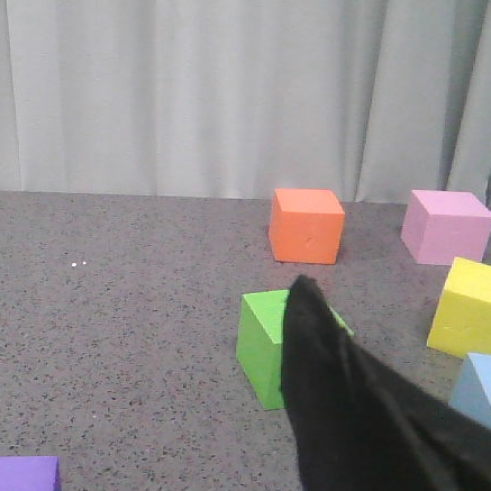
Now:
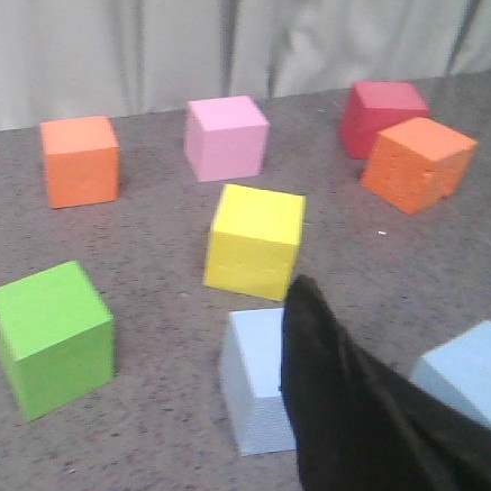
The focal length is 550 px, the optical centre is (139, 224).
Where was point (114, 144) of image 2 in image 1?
[340, 211]
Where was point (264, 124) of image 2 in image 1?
[490, 216]
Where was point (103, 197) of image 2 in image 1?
[324, 258]
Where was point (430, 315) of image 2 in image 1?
out of view
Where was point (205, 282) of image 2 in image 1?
[427, 343]
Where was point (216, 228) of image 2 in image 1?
[447, 288]
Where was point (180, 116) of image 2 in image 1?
[395, 207]
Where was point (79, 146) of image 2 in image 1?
[312, 209]
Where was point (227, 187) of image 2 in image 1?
[455, 258]
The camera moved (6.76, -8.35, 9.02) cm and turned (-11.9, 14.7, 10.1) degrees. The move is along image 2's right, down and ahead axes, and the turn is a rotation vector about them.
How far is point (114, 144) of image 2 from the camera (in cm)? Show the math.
In image 1: (340, 211)
Lens distortion: small
Corrected for the turn = (340, 211) rotated by (11.9, -14.7, -10.1) degrees = (180, 76)
Disparity in y = 76 - 144 = -68 px
Pixels from centre = 76 - 224 = -148 px
Depth = (focal length · move down - pixels from centre · move ahead) / disparity = (550 · (-8.35) - (-148) · 9.02) / (-68) = (-4592.5 - (-1334.96)) / (-68) = -3257.54 / (-68) = 47.9 cm
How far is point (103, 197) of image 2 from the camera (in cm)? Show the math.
In image 1: (324, 258)
Lens distortion: small
Corrected for the turn = (324, 258) rotated by (11.9, -14.7, -10.1) degrees = (171, 125)
Disparity in y = 125 - 197 = -72 px
Pixels from centre = 125 - 224 = -99 px
Depth = (focal length · move down - pixels from centre · move ahead) / disparity = (550 · (-8.35) - (-99) · 9.02) / (-72) = (-4592.5 - (-892.98)) / (-72) = -3699.52 / (-72) = 51.4 cm
